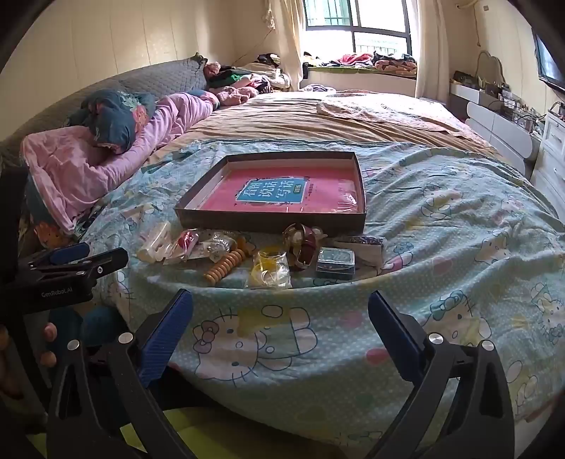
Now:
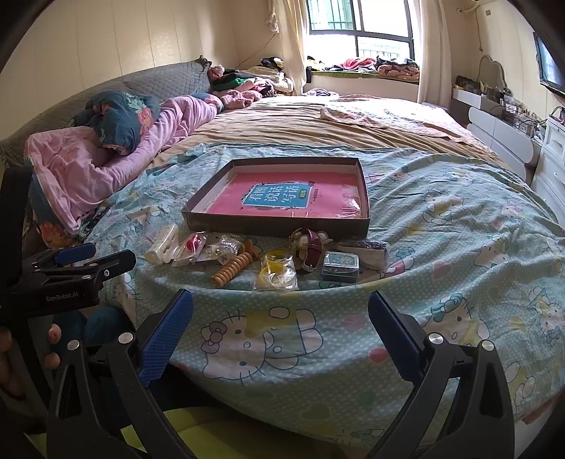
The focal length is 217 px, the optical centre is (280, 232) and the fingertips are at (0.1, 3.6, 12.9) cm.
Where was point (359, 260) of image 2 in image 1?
[355, 256]
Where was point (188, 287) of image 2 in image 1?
[182, 286]
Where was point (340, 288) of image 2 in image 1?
[335, 285]
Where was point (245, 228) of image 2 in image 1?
[238, 225]
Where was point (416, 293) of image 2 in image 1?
[415, 291]
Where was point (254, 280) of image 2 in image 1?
[246, 278]
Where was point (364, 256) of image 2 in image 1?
[360, 252]
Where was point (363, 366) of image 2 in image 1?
[360, 367]
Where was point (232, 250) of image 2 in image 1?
[223, 247]
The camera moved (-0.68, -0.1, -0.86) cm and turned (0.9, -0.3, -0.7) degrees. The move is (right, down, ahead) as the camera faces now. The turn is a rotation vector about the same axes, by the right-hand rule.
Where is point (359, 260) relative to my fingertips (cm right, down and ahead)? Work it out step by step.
In image 1: (355, 256)
Lens distortion: small
Corrected for the turn = (355, 256) rotated by (-0.9, 0.3, 0.7) degrees = (356, 260)
Disparity in x = 356 - 359 = -3 px, too small to triangulate
Depth ≈ 25.8 cm
Right of the camera ≈ 9.9 cm
Down from the camera ≈ 3.4 cm
From the fingertips = (right, down, depth) - fingertips = (9.9, 3.4, 25.8) - (0.1, 3.6, 12.9) = (9.8, -0.2, 12.9) cm
Between the fingers? no
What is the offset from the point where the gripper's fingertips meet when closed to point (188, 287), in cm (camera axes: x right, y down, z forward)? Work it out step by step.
In image 1: (182, 286)
Lens distortion: small
Corrected for the turn = (182, 286) rotated by (-0.9, 0.3, 0.7) degrees = (182, 288)
Disparity in x = 182 - 188 = -6 px, too small to triangulate
Depth ≈ 24.8 cm
Right of the camera ≈ -11.5 cm
Down from the camera ≈ 6.9 cm
From the fingertips = (right, down, depth) - fingertips = (-11.5, 6.9, 24.8) - (0.1, 3.6, 12.9) = (-11.6, 3.3, 11.9) cm
Between the fingers? no
